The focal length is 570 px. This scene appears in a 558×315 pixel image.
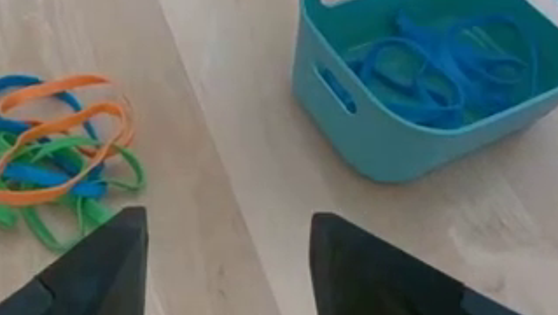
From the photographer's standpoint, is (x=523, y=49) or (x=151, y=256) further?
(x=523, y=49)

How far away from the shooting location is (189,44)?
0.321m

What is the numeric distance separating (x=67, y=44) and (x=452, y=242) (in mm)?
224

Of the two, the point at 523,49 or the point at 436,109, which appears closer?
the point at 436,109

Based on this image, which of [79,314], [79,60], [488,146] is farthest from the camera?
[488,146]

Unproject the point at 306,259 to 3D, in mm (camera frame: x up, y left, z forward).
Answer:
(-46, -11, 265)

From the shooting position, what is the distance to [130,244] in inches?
3.32

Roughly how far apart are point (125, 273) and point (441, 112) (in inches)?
9.86

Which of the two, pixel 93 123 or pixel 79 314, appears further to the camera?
pixel 93 123

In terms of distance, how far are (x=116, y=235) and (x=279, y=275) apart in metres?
0.176

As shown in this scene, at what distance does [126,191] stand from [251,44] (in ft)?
0.397

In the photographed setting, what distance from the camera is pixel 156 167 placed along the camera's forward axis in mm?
273

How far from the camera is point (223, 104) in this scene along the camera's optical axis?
0.303m

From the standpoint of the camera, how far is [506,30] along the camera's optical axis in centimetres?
35.5

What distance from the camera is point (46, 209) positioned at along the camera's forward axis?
246 millimetres

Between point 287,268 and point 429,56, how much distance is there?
0.484ft

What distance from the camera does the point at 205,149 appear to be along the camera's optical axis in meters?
0.285

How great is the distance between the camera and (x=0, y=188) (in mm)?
227

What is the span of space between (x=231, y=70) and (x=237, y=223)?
9.4cm

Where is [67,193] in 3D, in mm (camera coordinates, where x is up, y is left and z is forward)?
(-16, 93, 239)

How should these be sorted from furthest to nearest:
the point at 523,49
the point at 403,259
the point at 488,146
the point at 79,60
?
the point at 523,49, the point at 488,146, the point at 79,60, the point at 403,259

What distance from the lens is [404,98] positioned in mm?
324

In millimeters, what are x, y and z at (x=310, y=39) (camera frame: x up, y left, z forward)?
(55, -13, 268)
